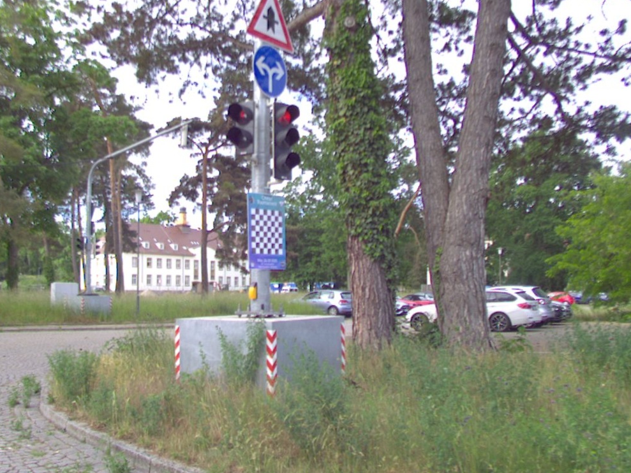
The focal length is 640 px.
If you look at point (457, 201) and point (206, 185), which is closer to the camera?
point (457, 201)

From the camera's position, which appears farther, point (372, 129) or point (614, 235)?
point (614, 235)

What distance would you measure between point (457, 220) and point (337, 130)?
2.28m

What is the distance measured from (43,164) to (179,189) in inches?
359

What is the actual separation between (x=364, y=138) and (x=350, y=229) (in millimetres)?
1360

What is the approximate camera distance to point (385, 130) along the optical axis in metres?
10.1

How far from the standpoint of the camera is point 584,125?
46.3 feet

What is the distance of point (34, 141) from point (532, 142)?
29.3m

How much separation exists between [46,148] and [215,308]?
14.5 meters

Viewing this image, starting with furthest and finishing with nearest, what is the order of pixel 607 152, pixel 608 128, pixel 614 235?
pixel 614 235, pixel 607 152, pixel 608 128

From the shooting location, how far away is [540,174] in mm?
15801

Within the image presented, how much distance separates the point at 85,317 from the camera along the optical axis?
24147mm

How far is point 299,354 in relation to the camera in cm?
538

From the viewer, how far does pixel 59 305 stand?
26.3m

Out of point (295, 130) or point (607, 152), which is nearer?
point (295, 130)

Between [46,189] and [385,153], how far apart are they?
30228 mm

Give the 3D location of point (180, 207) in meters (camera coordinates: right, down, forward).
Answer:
(-9.31, -1.93, 42.85)

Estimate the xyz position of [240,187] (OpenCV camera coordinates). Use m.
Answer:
(-4.75, -2.96, 39.86)

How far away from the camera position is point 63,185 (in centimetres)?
3514

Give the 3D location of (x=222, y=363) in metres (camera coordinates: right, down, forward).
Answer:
(-0.98, 1.30, 6.60)

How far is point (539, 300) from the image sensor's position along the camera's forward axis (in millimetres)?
24252

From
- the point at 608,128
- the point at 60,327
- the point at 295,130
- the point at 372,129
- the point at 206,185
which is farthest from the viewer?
the point at 206,185

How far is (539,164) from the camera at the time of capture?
51.5 ft
